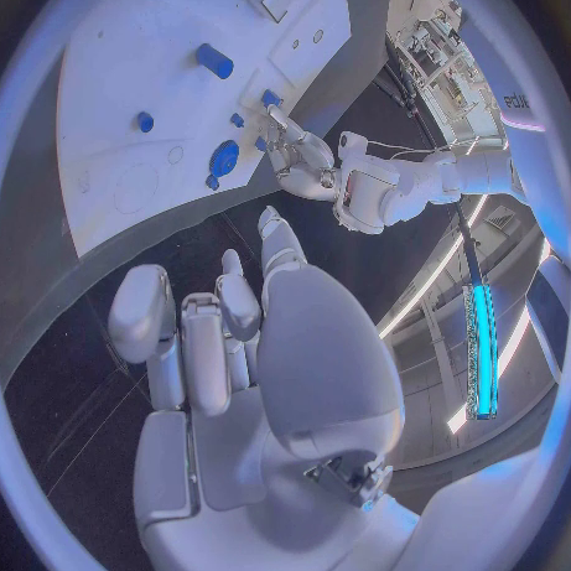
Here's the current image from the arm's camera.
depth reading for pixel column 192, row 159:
7.6 in
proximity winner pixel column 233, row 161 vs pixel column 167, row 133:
pixel column 167, row 133
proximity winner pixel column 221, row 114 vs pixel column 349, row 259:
pixel column 221, row 114
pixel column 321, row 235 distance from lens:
39.7 in
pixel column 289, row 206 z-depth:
37.3 in
